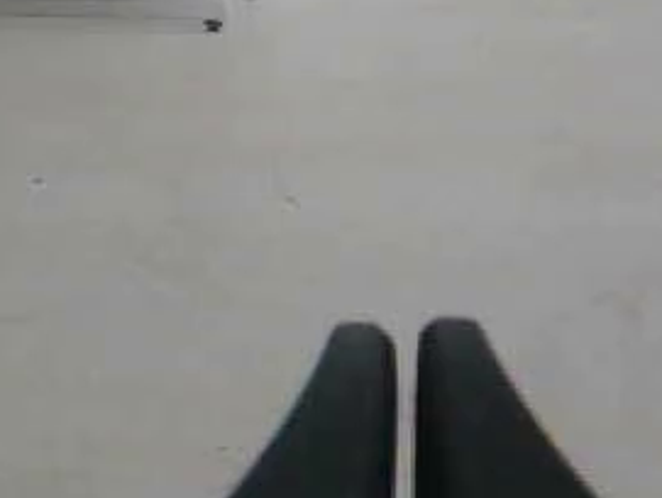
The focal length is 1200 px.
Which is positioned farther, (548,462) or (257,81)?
(257,81)

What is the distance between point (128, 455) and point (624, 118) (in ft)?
0.62

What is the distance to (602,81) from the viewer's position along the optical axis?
41.1cm

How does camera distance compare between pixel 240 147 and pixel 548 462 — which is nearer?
pixel 548 462

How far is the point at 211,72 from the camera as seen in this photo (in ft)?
1.47

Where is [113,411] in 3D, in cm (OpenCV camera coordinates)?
(-5.8, 4.3, 34.0)

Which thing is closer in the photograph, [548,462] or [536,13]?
[548,462]

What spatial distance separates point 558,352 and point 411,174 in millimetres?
87

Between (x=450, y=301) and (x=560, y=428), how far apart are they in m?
0.05

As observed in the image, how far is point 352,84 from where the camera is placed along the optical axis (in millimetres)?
431

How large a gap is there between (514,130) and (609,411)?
0.386ft

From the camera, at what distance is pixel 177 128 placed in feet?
1.40

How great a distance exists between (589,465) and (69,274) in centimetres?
16.9

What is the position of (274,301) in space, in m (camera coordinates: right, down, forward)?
(-0.016, 0.015, 0.360)

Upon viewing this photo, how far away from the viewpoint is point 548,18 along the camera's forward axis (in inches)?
17.43

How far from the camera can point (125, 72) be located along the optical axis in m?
0.46

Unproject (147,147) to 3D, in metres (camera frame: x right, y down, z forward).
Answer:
(-0.063, -0.035, 0.421)

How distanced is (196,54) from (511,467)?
38.3 cm

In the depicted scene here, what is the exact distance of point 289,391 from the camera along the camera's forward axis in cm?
33.6

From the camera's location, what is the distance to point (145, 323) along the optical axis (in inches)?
14.22

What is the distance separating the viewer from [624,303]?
33.9 cm
